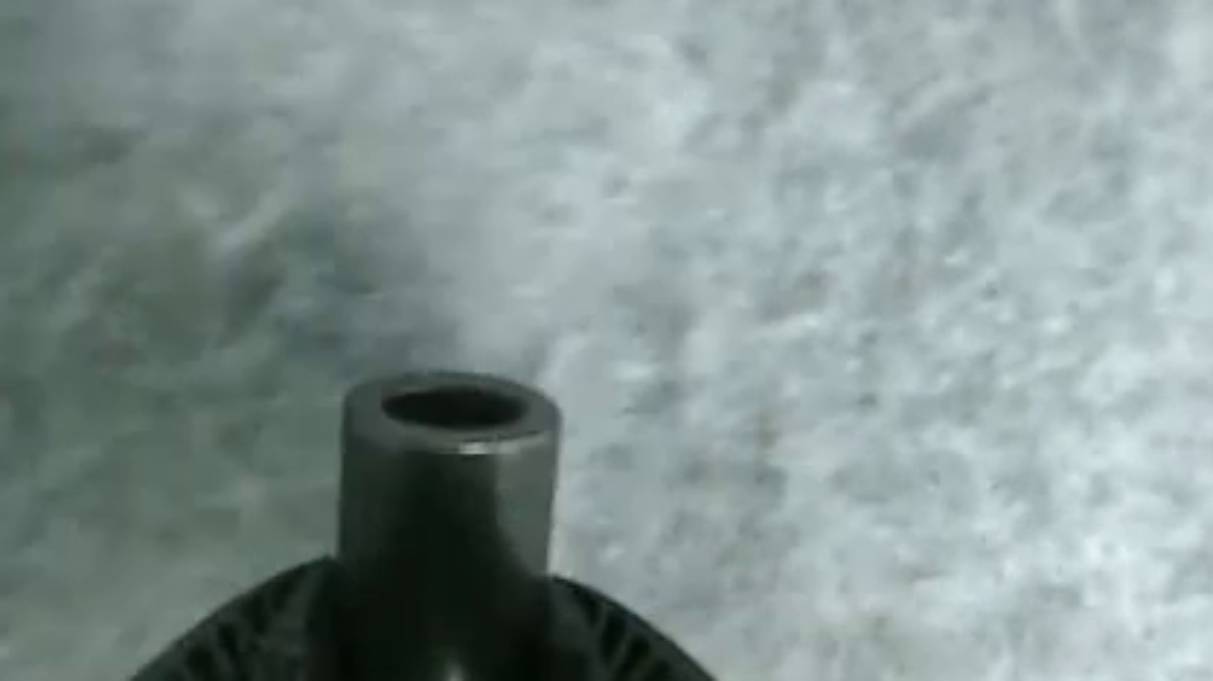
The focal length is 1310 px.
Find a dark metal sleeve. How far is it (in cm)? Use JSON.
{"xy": [452, 455], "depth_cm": 10.5}
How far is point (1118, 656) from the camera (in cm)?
13.9
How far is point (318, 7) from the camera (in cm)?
14.3
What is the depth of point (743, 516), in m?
0.142
